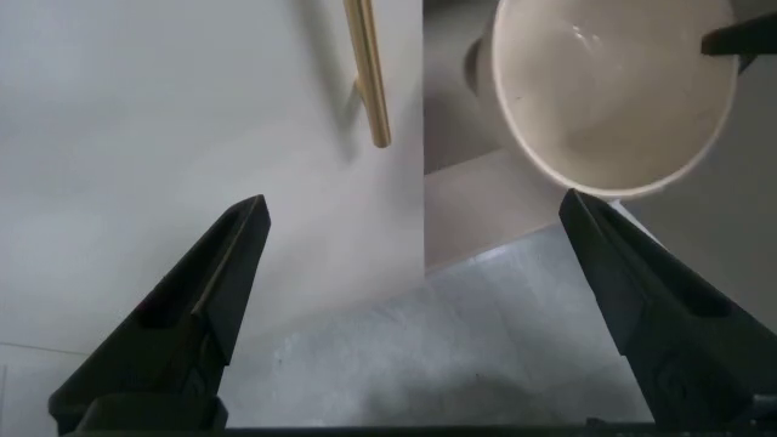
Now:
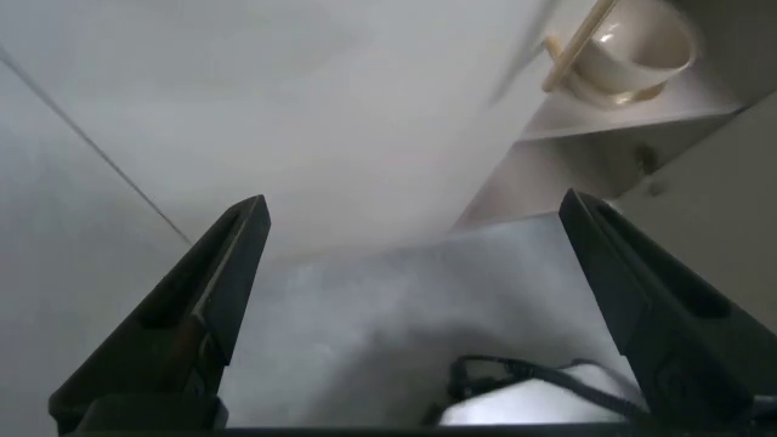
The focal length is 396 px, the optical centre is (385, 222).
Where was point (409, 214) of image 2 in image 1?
[357, 275]
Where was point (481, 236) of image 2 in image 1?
[479, 266]
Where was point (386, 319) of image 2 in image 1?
[382, 380]
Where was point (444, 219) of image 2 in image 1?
[409, 268]
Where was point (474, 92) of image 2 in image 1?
[316, 158]
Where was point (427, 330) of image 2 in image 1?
[430, 386]
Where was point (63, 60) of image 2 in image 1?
out of view
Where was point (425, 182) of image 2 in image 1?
[347, 246]
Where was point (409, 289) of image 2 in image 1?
[404, 342]
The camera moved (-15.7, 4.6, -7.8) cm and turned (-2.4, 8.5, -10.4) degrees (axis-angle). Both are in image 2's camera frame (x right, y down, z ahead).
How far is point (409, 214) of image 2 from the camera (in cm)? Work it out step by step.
In image 1: (357, 275)
Lens distortion: small
With the camera's turn undone = (357, 275) rotated by (2.4, -8.5, 10.4) degrees = (290, 248)
Parallax in x = 290 - 409 = -119 px
Pixels from centre = 290 - 385 = -95 px
Depth = (focal length * move right - pixels from centre * move ahead) / parallax = (396 * (-15.7) - (-95) * (-7.8)) / (-119) = (-6217.2 - 741) / (-119) = -6958.2 / (-119) = 58.5 cm
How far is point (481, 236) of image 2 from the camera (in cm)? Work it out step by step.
In image 1: (479, 266)
Lens distortion: small
With the camera's turn undone = (479, 266) rotated by (2.4, -8.5, 10.4) degrees = (411, 259)
Parallax in x = 411 - 481 = -70 px
Pixels from centre = 411 - 385 = 26 px
Depth = (focal length * move right - pixels from centre * move ahead) / parallax = (396 * (-15.7) - 26 * (-7.8)) / (-70) = (-6217.2 - (-202.8)) / (-70) = -6014.4 / (-70) = 85.9 cm
